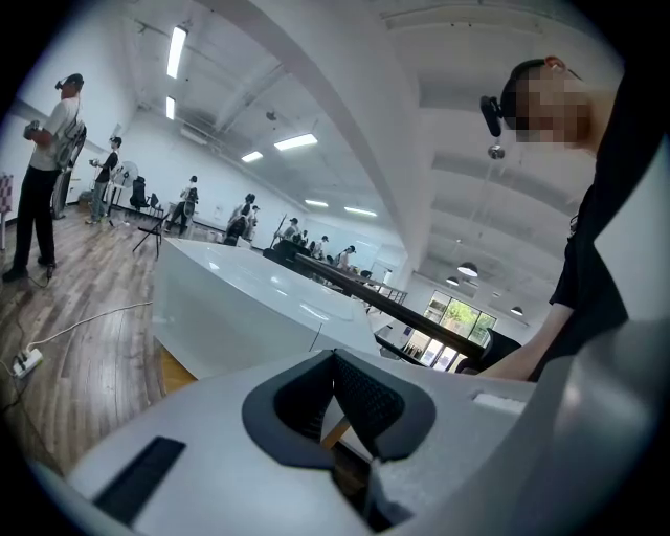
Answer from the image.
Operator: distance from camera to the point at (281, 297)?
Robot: 25.2cm
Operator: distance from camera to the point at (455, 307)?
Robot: 468.9cm
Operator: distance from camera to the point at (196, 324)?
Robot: 21.8cm
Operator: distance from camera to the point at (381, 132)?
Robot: 122.7cm
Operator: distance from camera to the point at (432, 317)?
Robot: 487.5cm
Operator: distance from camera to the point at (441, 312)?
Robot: 481.4cm
